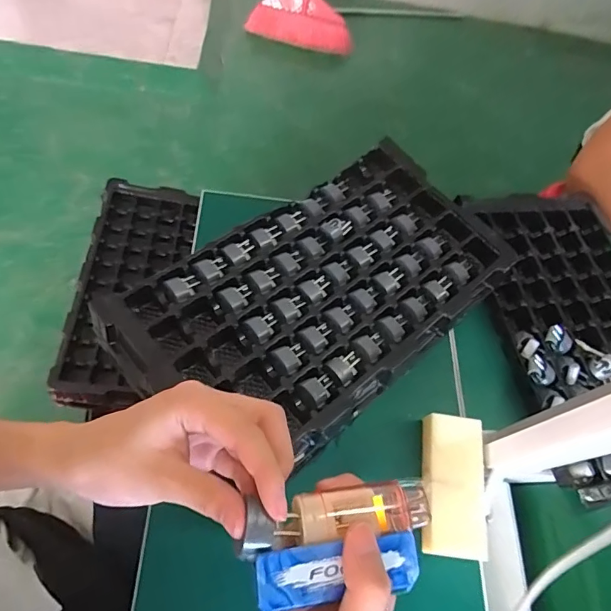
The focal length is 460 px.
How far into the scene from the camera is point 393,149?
1.689 feet

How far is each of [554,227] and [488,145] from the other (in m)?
1.721

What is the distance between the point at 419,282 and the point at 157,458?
306 mm

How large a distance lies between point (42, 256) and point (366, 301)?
118.5 centimetres

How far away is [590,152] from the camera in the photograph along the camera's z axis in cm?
59.7

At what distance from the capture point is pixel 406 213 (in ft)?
1.612

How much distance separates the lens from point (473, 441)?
0.432 metres

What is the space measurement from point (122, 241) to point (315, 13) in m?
1.680

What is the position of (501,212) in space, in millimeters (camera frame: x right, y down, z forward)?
(247, -117, 584)

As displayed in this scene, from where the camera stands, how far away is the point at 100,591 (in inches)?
14.79

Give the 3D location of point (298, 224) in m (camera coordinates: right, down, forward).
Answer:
(-0.007, -0.082, 0.470)

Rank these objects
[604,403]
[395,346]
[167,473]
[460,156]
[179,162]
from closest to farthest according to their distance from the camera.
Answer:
1. [167,473]
2. [604,403]
3. [395,346]
4. [179,162]
5. [460,156]

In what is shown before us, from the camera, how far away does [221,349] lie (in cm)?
41.9

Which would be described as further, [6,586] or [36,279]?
[36,279]

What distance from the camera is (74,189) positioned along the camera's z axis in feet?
4.898

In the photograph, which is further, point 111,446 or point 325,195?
point 325,195

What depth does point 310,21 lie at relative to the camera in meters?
1.969

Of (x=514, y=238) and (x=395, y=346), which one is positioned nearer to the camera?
(x=395, y=346)

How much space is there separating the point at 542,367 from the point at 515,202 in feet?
0.725

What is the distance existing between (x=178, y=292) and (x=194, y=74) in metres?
1.615

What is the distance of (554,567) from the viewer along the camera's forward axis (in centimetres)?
22.9

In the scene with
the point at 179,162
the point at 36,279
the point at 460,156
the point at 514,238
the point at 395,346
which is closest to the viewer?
the point at 395,346

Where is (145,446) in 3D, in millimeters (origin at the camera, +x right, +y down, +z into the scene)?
(-80, 71, 232)
